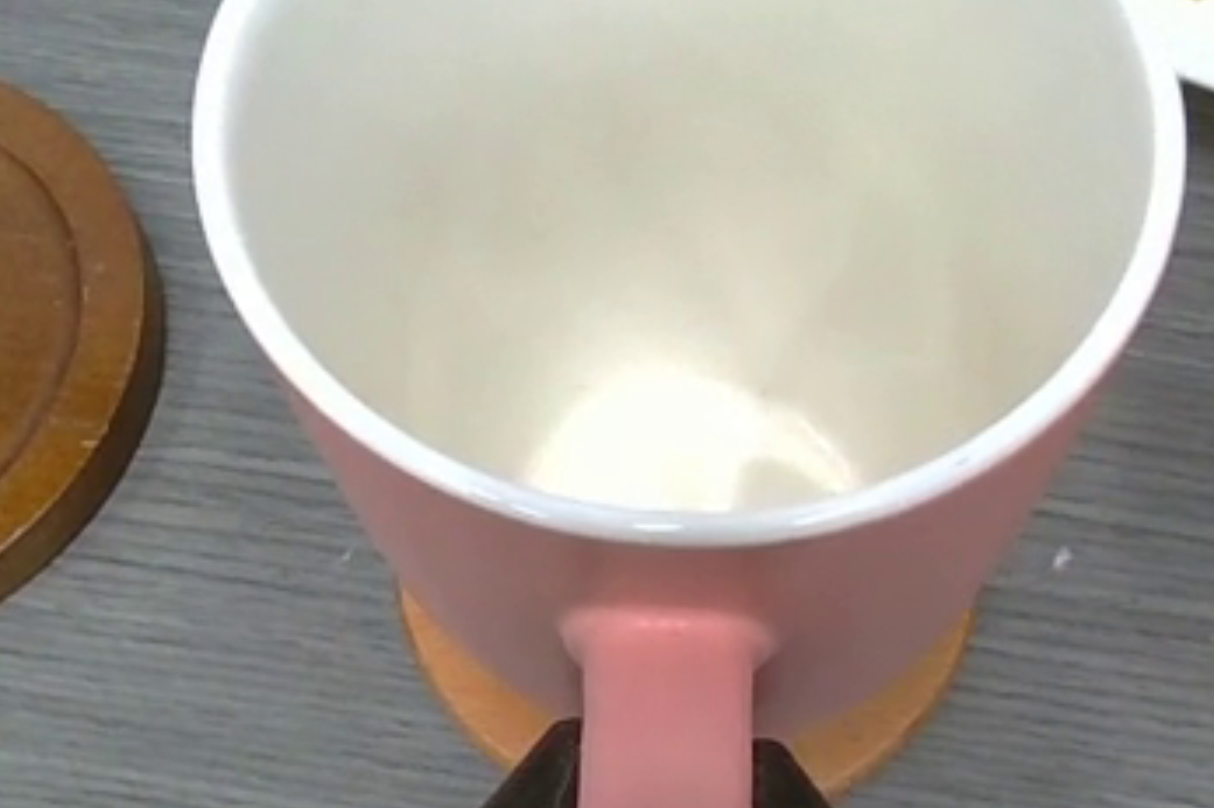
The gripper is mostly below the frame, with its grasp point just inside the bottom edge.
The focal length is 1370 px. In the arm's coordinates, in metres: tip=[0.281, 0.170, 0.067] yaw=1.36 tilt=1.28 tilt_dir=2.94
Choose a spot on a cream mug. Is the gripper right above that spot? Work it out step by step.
Cream mug: pixel (694, 138)
Where the gripper would land: (662, 772)
Gap right in the image ≈ 0.003 m
Gap up in the image ≈ 0.074 m
Image right, in the arm's axes = (cos(yaw), sin(yaw)) = (cos(1.36), sin(1.36)) = (0.209, 0.978)
Image up, in the arm's axes = (-sin(yaw), cos(yaw)) = (-0.978, 0.209)
Move = gap right * image right + gap up * image up = 0.003 * (0.209, 0.978) + 0.074 * (-0.978, 0.209) = (-0.072, 0.018) m
Target = tip + move = (0.281, 0.170) + (-0.072, 0.018) = (0.209, 0.188) m
Length of the move = sqrt((-0.072)^2 + 0.018^2) = 0.074 m
Lined up (within 0.02 m)? 0.074 >= 0.02, so no
